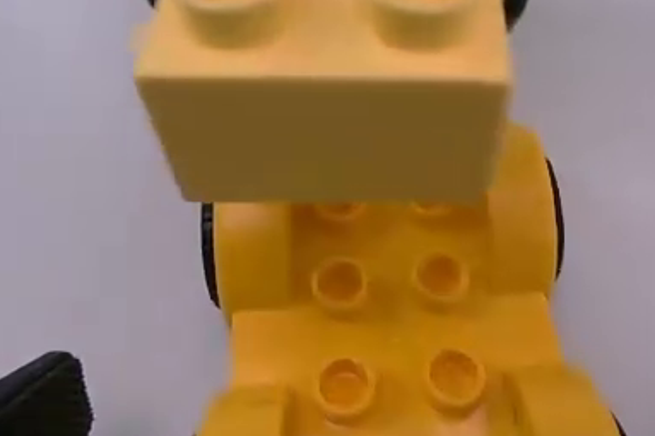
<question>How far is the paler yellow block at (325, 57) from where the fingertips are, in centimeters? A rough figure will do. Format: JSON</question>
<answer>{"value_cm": 6}</answer>
